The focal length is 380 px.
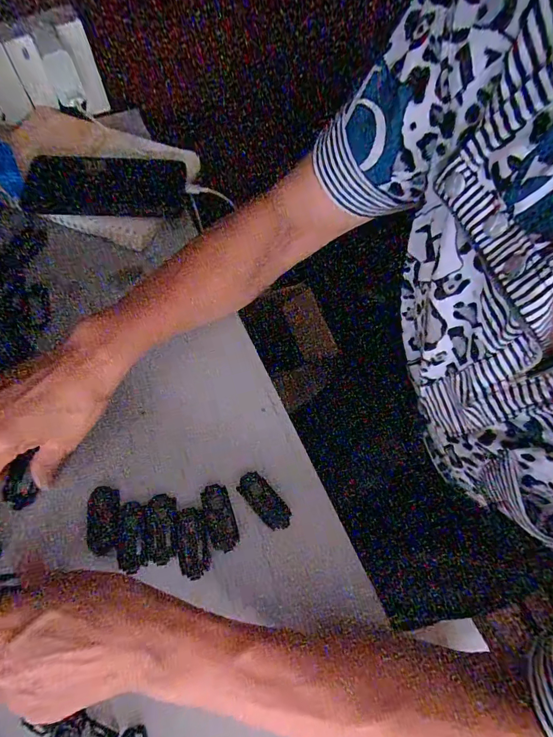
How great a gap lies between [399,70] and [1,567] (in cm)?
42.3

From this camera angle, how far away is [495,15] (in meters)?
0.20

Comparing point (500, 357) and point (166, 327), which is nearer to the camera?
point (500, 357)

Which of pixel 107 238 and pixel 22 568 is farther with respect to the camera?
pixel 107 238

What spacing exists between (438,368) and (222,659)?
0.24 meters

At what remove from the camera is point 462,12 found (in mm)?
213

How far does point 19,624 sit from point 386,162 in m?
0.35

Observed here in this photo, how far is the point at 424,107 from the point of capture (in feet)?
0.81

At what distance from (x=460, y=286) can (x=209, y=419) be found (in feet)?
0.70

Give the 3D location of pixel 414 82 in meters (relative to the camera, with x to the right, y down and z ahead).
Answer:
(0.077, -0.162, 0.245)

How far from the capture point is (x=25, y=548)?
262 millimetres

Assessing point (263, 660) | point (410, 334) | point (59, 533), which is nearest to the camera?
point (263, 660)

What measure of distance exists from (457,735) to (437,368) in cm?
21.9

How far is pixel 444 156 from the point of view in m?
0.25

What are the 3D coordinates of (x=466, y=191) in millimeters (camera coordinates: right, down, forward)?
(101, -93, 226)

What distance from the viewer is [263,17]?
10.61 inches

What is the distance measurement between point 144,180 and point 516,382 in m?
0.41

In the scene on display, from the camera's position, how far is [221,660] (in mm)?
190

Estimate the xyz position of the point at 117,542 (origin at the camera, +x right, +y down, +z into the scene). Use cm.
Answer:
(-12.2, 13.4, 26.8)

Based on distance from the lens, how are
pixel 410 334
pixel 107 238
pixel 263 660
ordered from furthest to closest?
pixel 107 238 → pixel 410 334 → pixel 263 660

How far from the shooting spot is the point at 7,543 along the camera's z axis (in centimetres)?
26.4

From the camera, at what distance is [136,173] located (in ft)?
1.42

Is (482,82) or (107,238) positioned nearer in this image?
(482,82)
